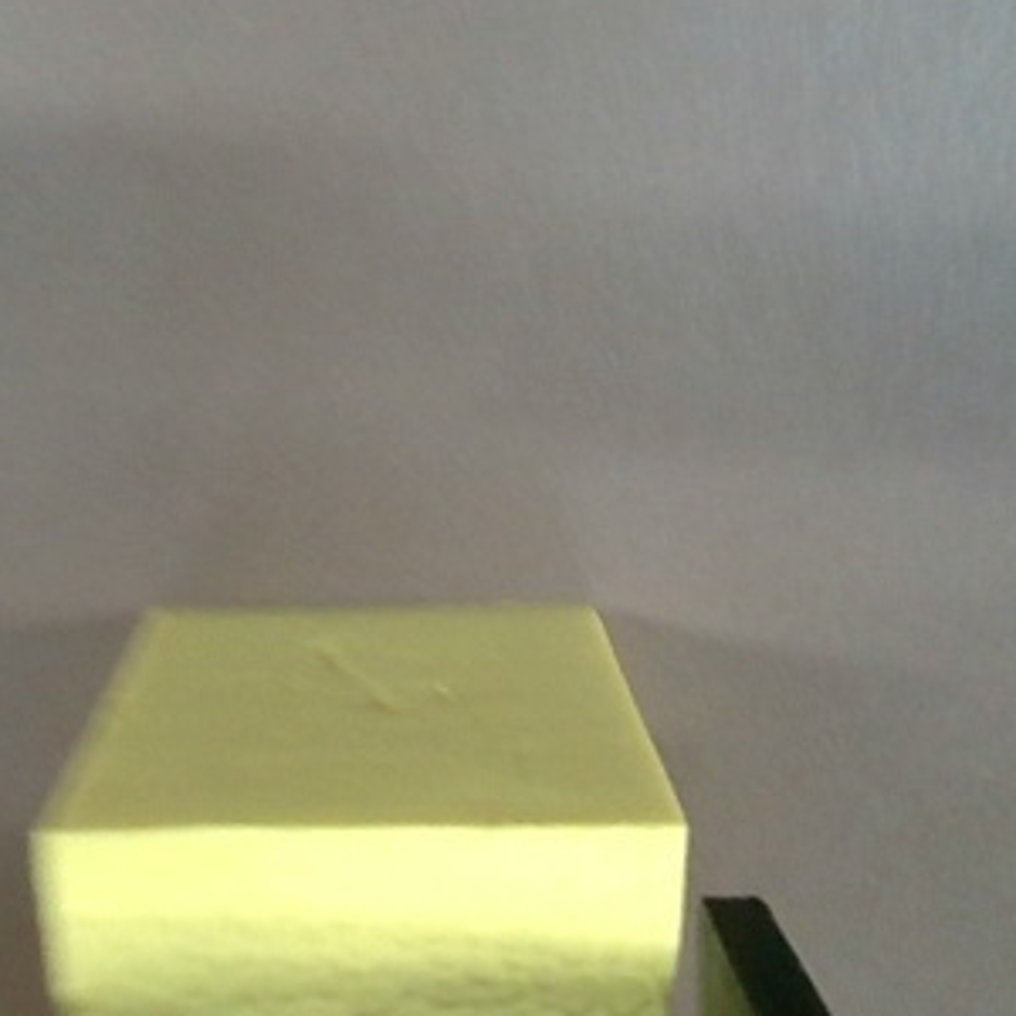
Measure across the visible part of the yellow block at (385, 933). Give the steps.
Physical size ~ 5.9 cm
Edge pixels: (45, 933), (679, 933)
Size in the image = 679 - 45 = 634 px
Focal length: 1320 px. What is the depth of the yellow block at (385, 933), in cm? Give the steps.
Depth = focal length * physical size / size in the image = 1320 * 5.9 / 634 = 12.3 cm
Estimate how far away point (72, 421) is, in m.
0.178
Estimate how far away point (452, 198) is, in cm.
17.2
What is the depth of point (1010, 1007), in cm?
19.7
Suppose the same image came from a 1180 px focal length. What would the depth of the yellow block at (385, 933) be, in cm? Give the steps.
Depth = focal length * physical size / size in the image = 1180 * 5.9 / 634 = 11.0 cm
